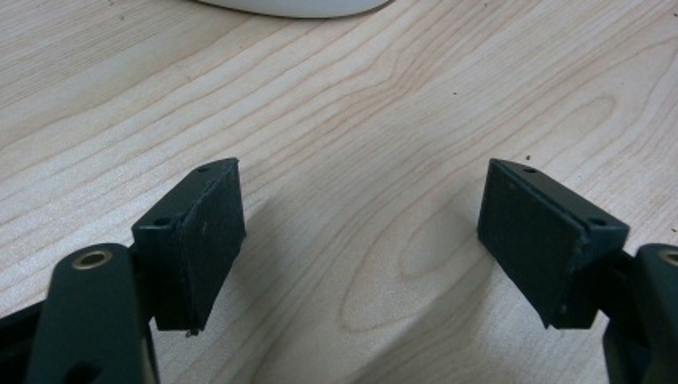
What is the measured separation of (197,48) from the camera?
13.3 cm

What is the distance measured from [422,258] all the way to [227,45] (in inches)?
4.22

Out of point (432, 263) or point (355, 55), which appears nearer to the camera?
point (432, 263)

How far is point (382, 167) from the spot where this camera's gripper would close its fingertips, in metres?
0.011

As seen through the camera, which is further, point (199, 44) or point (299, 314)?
point (199, 44)

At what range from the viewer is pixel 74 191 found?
0.354ft

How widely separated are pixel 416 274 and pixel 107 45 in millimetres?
142

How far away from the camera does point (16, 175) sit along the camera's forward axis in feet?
0.361

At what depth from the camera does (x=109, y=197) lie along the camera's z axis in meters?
0.107

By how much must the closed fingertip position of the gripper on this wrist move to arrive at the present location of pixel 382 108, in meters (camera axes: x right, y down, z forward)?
(0.006, -0.032, 0.012)

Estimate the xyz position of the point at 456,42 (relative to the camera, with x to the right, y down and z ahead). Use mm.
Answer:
(47, -60, 138)

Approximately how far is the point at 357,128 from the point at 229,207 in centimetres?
5.4

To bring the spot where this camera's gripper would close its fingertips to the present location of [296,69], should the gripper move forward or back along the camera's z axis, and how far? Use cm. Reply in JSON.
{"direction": "forward", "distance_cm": 1.9}

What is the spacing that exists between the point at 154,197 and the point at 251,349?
0.181 ft

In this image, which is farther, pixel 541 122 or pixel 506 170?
pixel 541 122

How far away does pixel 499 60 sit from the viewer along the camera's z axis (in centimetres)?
13.5

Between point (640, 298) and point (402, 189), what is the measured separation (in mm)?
65

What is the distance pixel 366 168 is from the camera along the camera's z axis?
0.114 metres

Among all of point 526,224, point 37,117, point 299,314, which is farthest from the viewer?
point 37,117

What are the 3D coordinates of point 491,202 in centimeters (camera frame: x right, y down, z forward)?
(3.9, 0.3, 8.8)

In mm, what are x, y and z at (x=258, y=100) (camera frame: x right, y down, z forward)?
(-29, -33, 124)

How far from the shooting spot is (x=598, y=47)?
139 millimetres

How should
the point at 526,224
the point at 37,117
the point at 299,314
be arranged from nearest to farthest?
the point at 526,224 < the point at 299,314 < the point at 37,117

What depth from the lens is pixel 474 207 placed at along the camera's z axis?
0.356 feet

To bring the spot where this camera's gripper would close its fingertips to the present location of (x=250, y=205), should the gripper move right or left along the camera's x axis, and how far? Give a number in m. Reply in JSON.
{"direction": "left", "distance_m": 0.037}

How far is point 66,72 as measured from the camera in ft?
0.418

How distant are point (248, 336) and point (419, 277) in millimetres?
50
